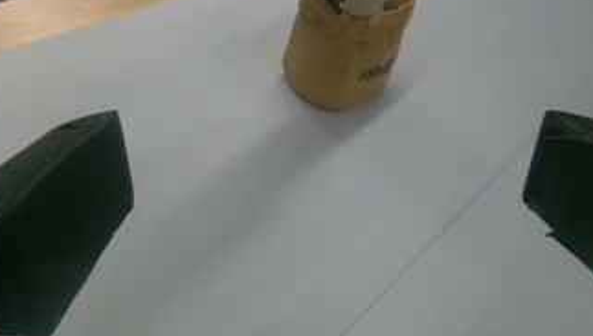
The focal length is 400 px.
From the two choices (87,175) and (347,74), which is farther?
(347,74)

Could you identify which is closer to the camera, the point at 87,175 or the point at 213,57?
the point at 87,175

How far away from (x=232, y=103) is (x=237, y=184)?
70 mm

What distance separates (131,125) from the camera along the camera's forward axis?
0.261 m

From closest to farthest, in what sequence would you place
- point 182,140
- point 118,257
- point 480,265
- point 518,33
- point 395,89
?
point 118,257
point 480,265
point 182,140
point 395,89
point 518,33

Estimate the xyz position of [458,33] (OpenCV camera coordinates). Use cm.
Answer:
(15.7, -13.0, 38.0)

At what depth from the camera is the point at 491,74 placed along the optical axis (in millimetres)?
347

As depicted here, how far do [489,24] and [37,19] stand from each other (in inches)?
16.77

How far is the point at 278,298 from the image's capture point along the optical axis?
206mm

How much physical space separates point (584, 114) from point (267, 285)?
306 mm

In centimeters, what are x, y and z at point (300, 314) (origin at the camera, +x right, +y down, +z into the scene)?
(0.2, 7.4, 20.2)

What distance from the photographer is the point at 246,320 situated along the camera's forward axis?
19.7 centimetres

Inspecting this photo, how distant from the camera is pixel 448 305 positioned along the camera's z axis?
0.703 feet

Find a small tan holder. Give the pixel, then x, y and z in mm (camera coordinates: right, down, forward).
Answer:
(347,37), at (32, -80, 244)

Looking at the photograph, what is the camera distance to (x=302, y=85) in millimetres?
284

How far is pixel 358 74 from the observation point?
0.266 metres

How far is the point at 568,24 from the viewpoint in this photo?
420 mm

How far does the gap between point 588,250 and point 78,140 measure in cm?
9.3
